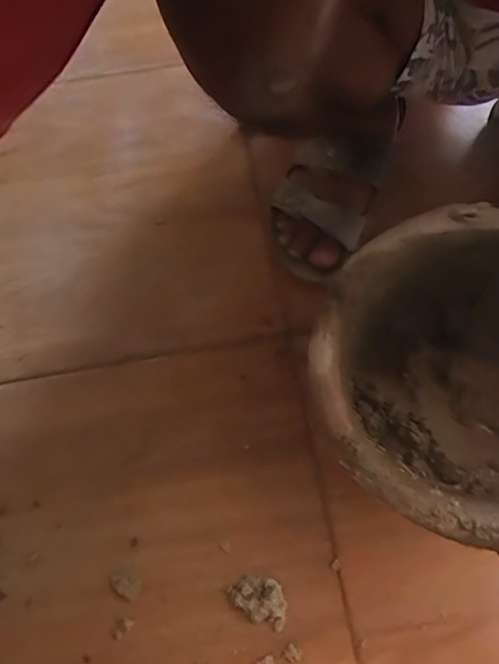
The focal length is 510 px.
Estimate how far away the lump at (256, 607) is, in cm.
45.9
